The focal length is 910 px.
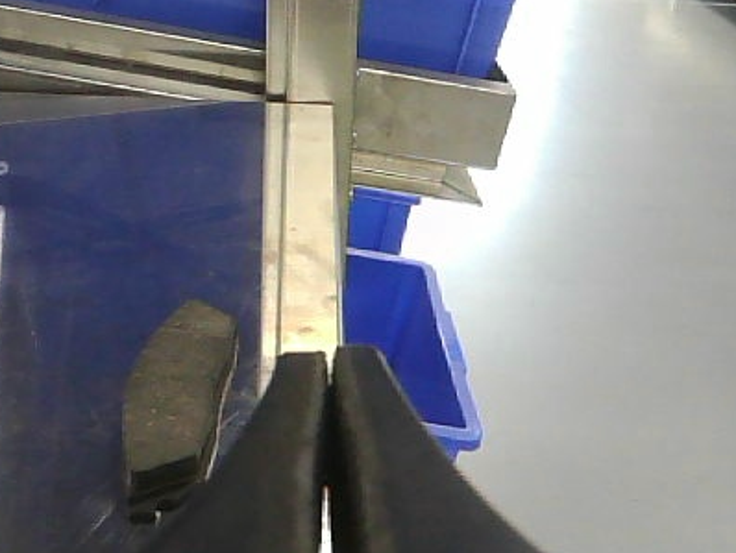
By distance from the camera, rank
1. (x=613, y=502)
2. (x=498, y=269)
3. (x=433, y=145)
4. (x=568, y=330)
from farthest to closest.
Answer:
(x=498, y=269)
(x=568, y=330)
(x=613, y=502)
(x=433, y=145)

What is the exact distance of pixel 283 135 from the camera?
23.19 inches

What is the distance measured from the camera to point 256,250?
0.465 metres

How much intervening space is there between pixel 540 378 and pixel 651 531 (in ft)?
1.201

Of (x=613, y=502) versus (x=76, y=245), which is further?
(x=613, y=502)

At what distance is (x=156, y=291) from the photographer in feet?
1.394

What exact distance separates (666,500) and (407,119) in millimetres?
1024

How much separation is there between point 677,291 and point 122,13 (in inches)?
63.00

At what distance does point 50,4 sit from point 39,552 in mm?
479

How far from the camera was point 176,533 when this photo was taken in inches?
3.09

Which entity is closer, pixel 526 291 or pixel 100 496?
pixel 100 496

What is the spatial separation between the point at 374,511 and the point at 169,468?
9.64 inches

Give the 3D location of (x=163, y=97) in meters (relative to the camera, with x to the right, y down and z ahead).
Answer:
(-0.147, -0.129, 0.644)

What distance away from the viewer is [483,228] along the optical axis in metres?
2.193

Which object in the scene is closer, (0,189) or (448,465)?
(448,465)

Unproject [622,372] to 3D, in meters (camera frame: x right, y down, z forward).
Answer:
(0.476, 0.178, 1.773)

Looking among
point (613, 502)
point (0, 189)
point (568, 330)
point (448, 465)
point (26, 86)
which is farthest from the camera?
point (568, 330)

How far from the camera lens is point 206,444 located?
0.328 m

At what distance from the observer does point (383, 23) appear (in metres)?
0.705

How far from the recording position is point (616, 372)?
1772 mm

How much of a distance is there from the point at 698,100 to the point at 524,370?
1.637m

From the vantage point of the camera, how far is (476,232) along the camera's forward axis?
2.174 meters

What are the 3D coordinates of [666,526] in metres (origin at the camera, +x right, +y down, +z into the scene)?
(0.451, 0.375, 1.461)
